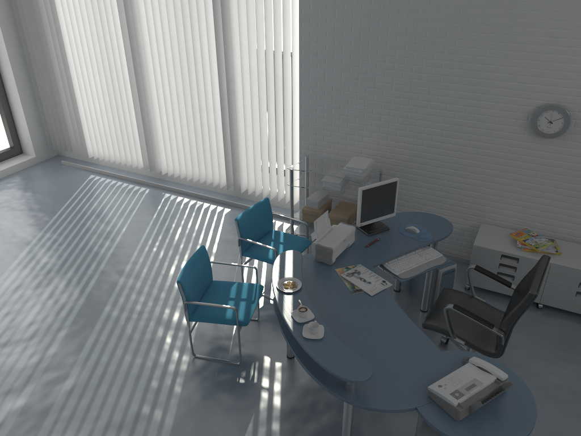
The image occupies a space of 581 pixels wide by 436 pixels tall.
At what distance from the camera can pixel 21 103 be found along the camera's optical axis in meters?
6.87

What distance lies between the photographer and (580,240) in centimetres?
438

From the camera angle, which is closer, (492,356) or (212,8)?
(492,356)

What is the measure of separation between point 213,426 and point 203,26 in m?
3.97

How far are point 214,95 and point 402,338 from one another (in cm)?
367

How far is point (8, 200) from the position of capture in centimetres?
626

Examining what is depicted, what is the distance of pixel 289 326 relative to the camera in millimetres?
2835

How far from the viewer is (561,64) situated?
12.7ft

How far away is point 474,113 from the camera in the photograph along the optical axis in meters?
4.33

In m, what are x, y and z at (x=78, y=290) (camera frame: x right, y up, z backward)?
(-1.96, -0.67, -4.63)

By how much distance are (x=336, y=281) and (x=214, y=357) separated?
46.6 inches

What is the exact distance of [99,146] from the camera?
22.5ft

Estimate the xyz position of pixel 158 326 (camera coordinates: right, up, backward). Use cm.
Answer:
(-110, -90, -418)

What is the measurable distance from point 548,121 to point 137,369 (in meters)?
3.75

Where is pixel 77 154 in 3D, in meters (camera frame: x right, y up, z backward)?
(-3.12, 0.93, -7.37)

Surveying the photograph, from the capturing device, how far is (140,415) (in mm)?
3405

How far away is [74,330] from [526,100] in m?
4.15

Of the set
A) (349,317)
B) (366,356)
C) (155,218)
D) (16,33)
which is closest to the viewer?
(366,356)

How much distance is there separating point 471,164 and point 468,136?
267 mm

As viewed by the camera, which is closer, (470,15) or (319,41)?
(470,15)

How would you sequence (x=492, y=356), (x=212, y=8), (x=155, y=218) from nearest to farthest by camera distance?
(x=492, y=356) < (x=212, y=8) < (x=155, y=218)

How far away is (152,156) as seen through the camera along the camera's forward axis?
653 cm
